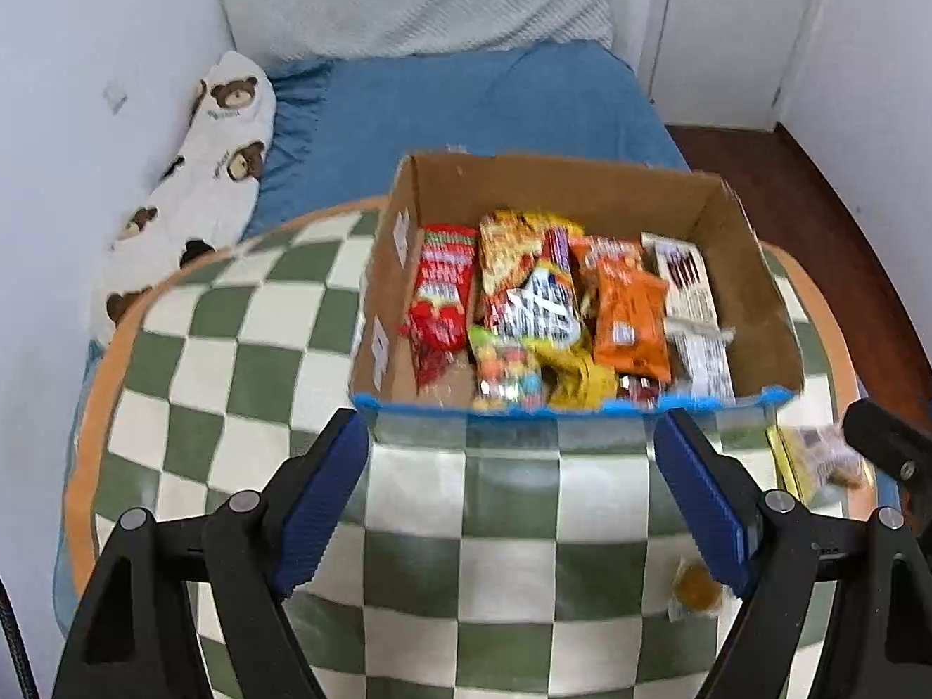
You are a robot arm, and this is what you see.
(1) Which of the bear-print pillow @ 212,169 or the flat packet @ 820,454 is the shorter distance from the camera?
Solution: The nearer one is the flat packet.
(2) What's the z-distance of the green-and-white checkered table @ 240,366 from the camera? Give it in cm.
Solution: Roughly 35.6 centimeters.
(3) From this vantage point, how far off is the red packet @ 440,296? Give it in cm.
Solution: 41.0 centimeters or so.
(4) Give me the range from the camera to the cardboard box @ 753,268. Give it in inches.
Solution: The cardboard box @ 753,268 sits about 14.4 inches away.
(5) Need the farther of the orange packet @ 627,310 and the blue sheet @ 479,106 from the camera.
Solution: That's the blue sheet.
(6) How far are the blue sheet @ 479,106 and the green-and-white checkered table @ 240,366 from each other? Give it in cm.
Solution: approx 108.9 centimeters
